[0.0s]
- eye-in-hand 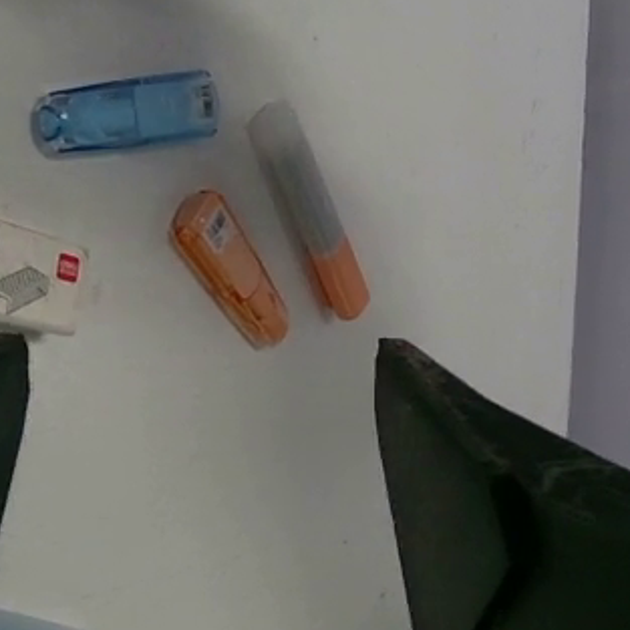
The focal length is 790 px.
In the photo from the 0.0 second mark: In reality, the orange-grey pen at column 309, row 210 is 2.3 centimeters wide.
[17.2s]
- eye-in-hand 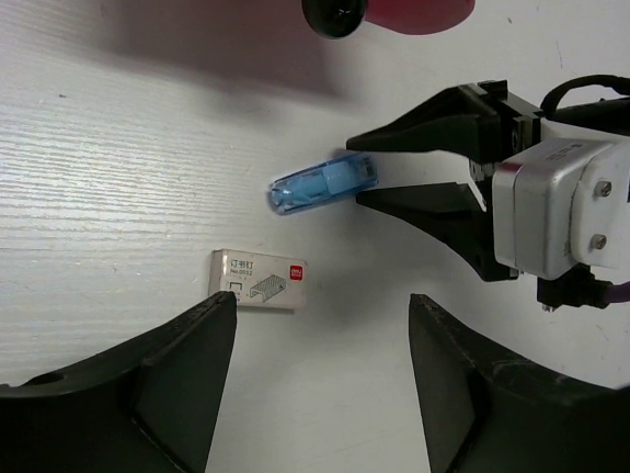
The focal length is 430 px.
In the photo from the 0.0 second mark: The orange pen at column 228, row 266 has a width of 2.7 centimeters.
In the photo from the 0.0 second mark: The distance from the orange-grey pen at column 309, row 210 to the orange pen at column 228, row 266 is 6.6 centimeters.
